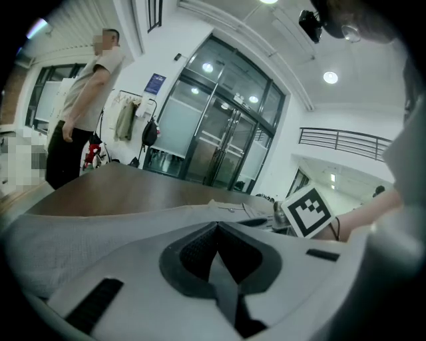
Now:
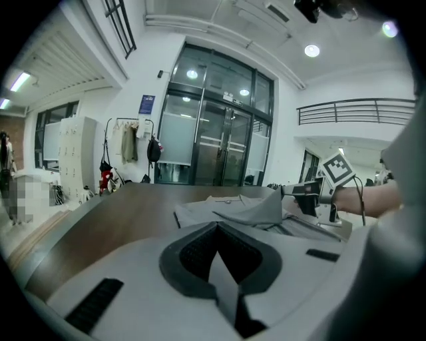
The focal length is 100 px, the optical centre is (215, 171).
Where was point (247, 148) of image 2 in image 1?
[245, 154]
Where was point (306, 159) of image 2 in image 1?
[297, 177]
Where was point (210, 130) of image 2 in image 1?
[212, 127]
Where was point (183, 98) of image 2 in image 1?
[192, 89]
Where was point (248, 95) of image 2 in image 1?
[257, 103]
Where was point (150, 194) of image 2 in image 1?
[139, 181]
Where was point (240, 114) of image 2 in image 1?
[246, 119]
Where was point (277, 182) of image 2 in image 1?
[266, 193]
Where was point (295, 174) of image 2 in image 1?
[284, 189]
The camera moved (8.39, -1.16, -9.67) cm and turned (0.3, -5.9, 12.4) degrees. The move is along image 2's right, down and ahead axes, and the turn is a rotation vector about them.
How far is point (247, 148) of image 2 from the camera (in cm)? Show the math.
Match in image 1: (245, 154)
Lens distortion: small
Corrected for the turn = (245, 154) rotated by (-0.3, 5.9, -12.4) degrees = (252, 147)
Disparity in x = 252 - 247 = 5 px, too small to triangulate
Depth by eye ≈ 300.9 cm
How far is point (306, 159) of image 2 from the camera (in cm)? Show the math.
Match in image 1: (297, 177)
Lens distortion: too large to triangulate
Depth by eye ≈ 421.6 cm
